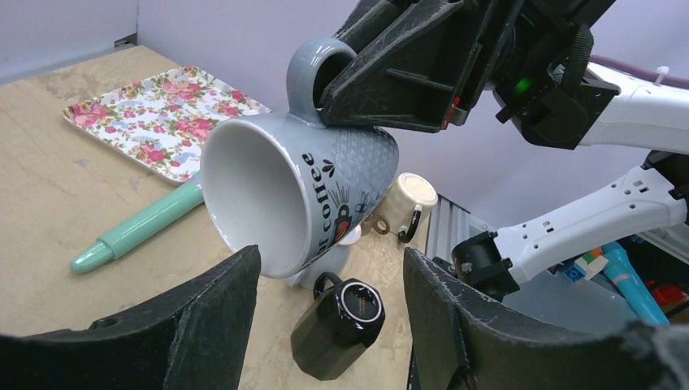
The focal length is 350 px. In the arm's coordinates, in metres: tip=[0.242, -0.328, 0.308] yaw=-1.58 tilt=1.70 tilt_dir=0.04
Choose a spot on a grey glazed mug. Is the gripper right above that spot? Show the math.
Grey glazed mug: at (297, 175)
Spot straight below the gripper: (331, 255)
Gap right in the image ≈ -0.025 m
Gap up in the image ≈ 0.001 m
Image right, in the arm's axes = (cos(yaw), sin(yaw)) = (cos(-1.58), sin(-1.58)) = (-0.009, -1.000)
Image up, in the arm's axes = (-sin(yaw), cos(yaw)) = (1.000, -0.009)
Move = gap right * image right + gap up * image up = -0.025 * (-0.009, -1.000) + 0.001 * (1.000, -0.009) = (0.001, 0.025) m
Target = tip + move = (0.242, -0.328) + (0.001, 0.025) = (0.243, -0.303) m
Distance to move = sqrt(0.001^2 + 0.025^2) = 0.025 m
Lined up (within 0.02 m)? 0.025 >= 0.02, so no
